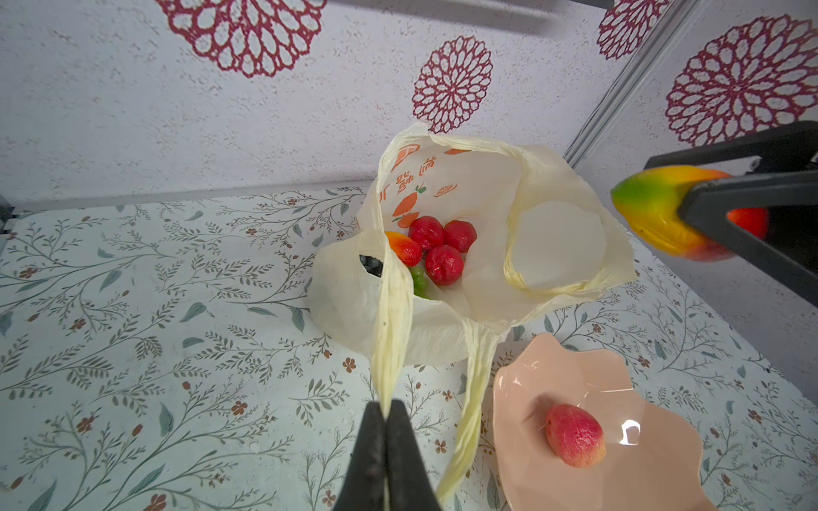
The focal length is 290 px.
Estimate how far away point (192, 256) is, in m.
0.406
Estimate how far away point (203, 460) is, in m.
0.277
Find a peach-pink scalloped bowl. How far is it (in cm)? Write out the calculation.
Position in the image: (646, 476)
Opposite edges: (493, 422), (687, 422)
Span in the image = 687 - 493 = 194 px
Real span: about 22.5 cm
Depth = focal length * real span / span in the image = 290 * 22.5 / 194 = 33.6 cm
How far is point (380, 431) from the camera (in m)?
0.076
